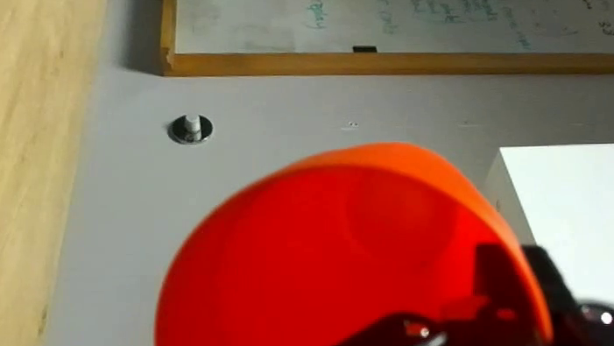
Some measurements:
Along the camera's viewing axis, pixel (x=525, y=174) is 28.4 inches out.
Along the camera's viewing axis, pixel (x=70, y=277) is 34.6 inches out.
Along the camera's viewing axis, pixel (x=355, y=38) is 49.2 inches out.
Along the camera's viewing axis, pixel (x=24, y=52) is 22.3 inches out.
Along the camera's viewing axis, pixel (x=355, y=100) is 45.2 inches out.
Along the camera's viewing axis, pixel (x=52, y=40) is 25.8 inches out.
